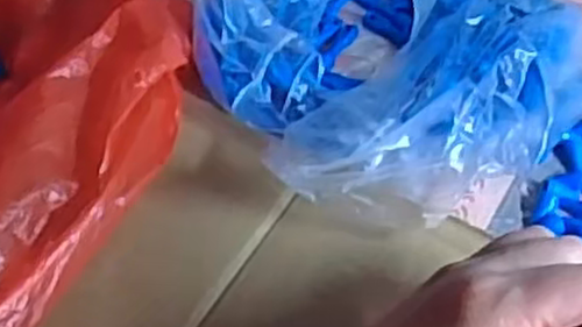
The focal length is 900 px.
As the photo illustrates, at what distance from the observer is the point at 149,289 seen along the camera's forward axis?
37.4 centimetres

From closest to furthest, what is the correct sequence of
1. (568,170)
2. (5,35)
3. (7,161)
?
(7,161) → (568,170) → (5,35)

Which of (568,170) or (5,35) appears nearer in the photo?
(568,170)

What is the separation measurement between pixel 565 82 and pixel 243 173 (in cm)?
15.8

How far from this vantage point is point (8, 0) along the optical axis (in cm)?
47.4

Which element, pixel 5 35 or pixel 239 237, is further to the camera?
pixel 5 35

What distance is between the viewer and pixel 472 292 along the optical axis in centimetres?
28.4

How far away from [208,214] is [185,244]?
1.8cm

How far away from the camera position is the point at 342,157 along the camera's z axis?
1.254 ft

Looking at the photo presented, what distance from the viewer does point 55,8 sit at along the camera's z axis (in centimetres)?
46.6

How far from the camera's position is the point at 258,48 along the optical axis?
42.5 cm

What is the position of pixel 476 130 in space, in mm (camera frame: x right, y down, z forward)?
(81, -14, 387)

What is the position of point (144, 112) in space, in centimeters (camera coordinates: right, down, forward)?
(-6.4, -2.3, 39.6)

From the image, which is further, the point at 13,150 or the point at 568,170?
the point at 568,170

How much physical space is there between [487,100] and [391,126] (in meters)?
0.043

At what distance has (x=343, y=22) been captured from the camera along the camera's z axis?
1.560 ft

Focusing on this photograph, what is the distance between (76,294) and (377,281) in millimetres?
123

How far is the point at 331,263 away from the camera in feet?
1.252

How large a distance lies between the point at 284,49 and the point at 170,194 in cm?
8.9

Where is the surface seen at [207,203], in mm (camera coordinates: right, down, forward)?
(-37, 17, 401)

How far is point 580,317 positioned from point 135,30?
0.783 ft

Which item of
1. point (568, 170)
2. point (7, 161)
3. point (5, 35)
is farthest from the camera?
point (5, 35)

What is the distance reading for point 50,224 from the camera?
366mm
